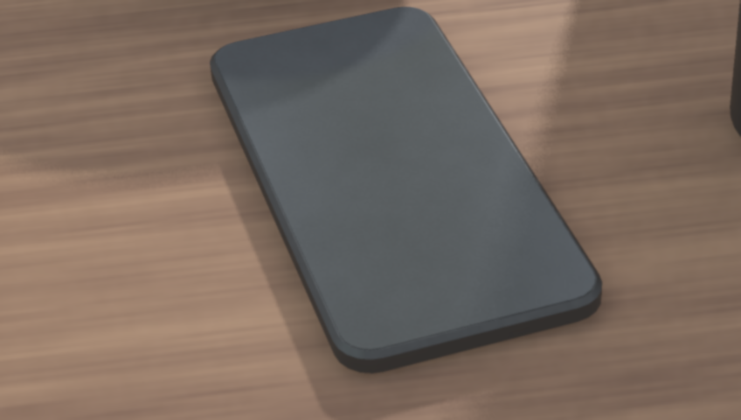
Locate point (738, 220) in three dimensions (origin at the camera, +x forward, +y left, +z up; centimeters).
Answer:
(51.2, -10.3, -0.3)

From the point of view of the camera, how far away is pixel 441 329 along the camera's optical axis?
0.471 metres

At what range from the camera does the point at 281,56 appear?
57.2 centimetres

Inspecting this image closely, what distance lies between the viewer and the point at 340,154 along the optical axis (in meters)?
0.531

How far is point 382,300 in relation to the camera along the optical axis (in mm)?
481

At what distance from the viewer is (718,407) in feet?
1.498

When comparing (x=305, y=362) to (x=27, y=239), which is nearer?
(x=305, y=362)

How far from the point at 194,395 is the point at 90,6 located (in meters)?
0.193

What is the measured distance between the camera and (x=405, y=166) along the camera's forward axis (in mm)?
525

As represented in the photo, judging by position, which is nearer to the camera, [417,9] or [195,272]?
[195,272]

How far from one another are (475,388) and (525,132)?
0.110m

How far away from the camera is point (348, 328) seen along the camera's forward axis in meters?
0.473

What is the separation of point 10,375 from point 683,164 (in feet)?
0.663

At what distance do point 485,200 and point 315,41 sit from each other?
0.318 ft

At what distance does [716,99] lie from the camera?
21.95 inches

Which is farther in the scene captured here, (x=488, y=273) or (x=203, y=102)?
(x=203, y=102)

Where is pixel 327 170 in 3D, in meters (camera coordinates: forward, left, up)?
(0.526, 0.012, 0.011)
